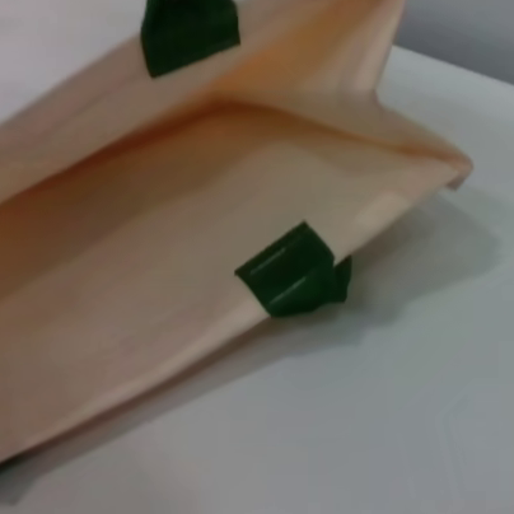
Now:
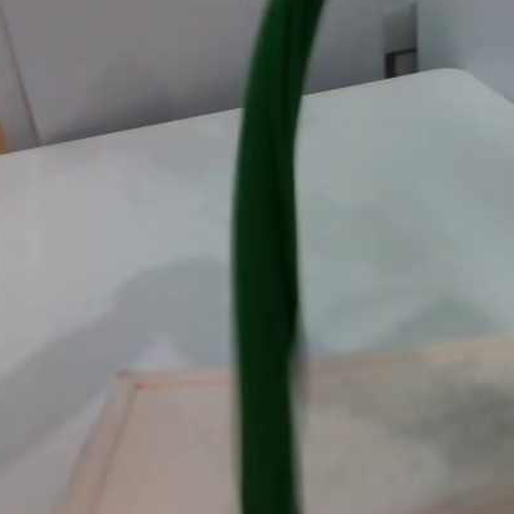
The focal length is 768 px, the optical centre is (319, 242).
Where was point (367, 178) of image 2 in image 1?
[57, 38]
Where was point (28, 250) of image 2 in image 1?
out of view
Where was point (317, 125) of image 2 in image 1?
[0, 12]
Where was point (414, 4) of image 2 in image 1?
out of view
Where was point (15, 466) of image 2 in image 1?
out of view
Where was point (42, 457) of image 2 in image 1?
out of view
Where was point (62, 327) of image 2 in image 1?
out of view
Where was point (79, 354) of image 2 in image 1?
out of view
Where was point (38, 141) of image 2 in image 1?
out of view
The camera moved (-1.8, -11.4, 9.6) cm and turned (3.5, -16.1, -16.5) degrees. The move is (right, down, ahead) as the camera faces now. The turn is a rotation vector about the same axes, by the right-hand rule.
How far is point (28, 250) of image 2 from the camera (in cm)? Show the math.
In image 1: out of view, so can't triangulate
Estimated depth ≈ 58.3 cm
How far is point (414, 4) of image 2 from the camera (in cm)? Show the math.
In image 1: out of view, so can't triangulate
Estimated depth ≈ 90.0 cm
